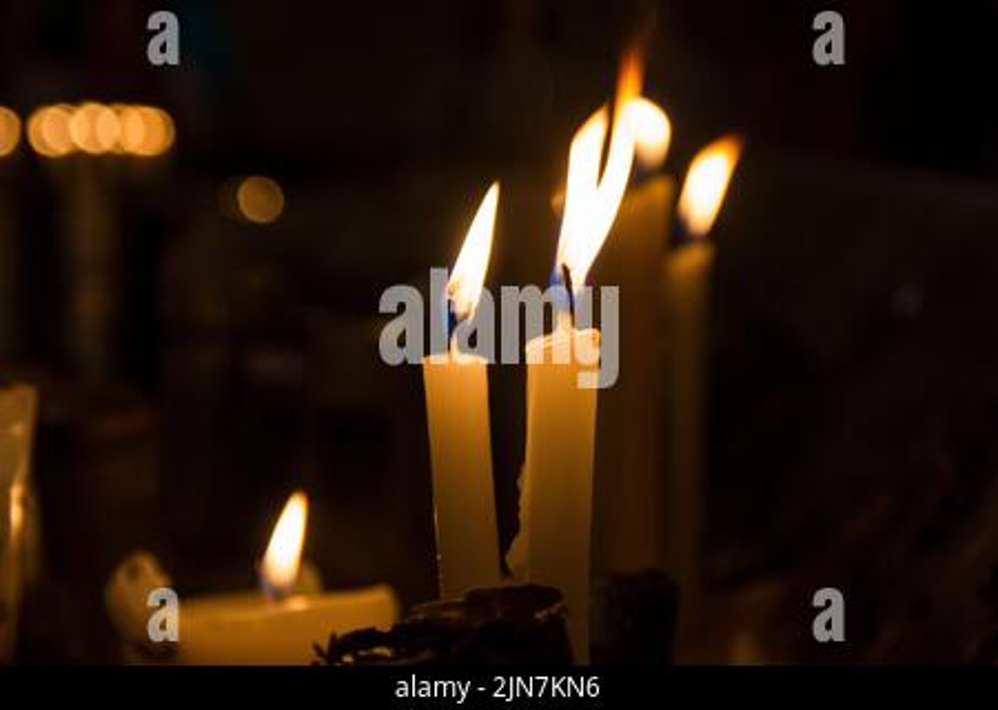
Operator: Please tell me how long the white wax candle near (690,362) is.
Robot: It comes to about 180 millimetres.
